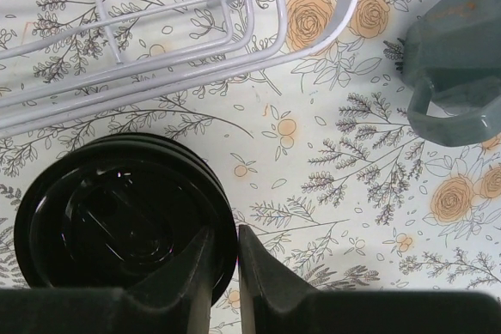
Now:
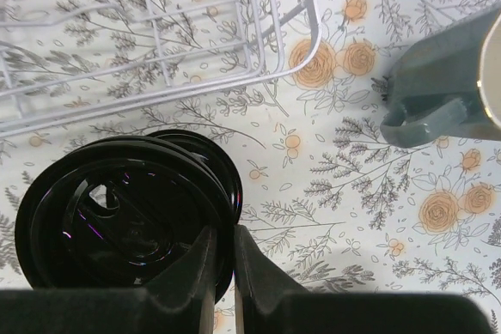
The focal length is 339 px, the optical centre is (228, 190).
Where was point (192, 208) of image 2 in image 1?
moved
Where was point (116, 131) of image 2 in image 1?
[53, 126]
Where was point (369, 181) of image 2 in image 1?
[378, 170]
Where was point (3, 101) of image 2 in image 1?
out of view
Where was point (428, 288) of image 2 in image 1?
[435, 283]
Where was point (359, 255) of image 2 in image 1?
[363, 254]
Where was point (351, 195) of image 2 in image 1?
[355, 188]
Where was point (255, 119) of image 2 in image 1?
[239, 101]
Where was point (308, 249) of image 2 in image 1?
[306, 253]
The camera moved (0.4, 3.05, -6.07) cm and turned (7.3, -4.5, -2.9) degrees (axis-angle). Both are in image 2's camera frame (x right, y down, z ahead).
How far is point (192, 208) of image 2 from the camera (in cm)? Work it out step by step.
Match in image 1: it moved, so can't triangulate
Depth by eye ~ 14.4 cm
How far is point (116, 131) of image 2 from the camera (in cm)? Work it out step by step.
Match in image 1: (53, 126)
Lens distortion: small
With the camera's turn undone = (53, 126) rotated by (-7.3, 4.5, 2.9) degrees = (90, 164)
Disparity in y = 164 - 131 = 33 px
Pixels from centre = 164 - 190 = -26 px
Depth = (focal length * move down - pixels from centre * move ahead) / disparity = (339 * 3.05 - (-26) * (-6.07)) / 33 = (1033.95 - 157.82) / 33 = 876.13 / 33 = 26.5 cm
